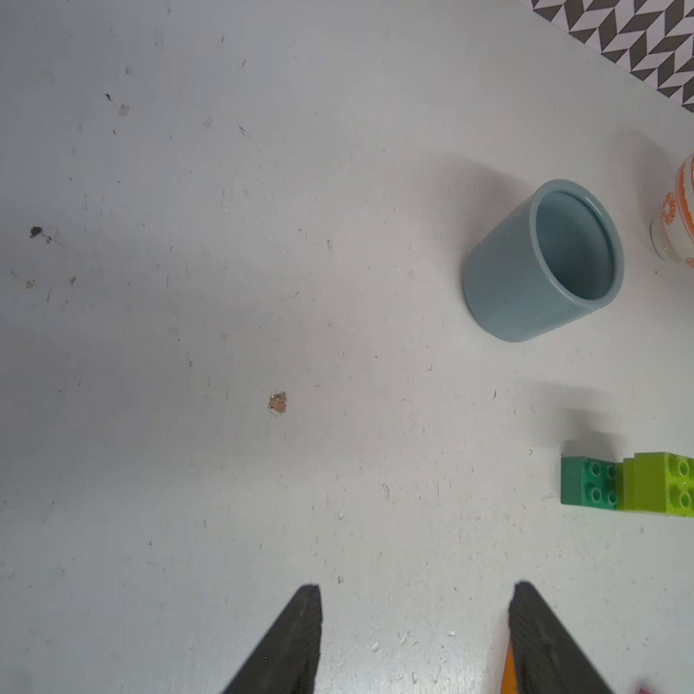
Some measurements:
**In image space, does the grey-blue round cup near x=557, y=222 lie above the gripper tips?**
yes

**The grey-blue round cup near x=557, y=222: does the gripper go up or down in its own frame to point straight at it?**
up

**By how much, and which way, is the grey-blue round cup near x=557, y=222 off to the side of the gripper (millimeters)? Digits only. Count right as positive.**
105

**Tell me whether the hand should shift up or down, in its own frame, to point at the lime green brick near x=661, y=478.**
down

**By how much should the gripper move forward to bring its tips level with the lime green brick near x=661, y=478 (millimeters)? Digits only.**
126

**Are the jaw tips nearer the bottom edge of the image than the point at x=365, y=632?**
no

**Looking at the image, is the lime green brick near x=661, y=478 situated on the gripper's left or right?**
right

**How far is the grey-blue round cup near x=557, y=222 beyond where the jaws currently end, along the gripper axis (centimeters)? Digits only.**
20.8

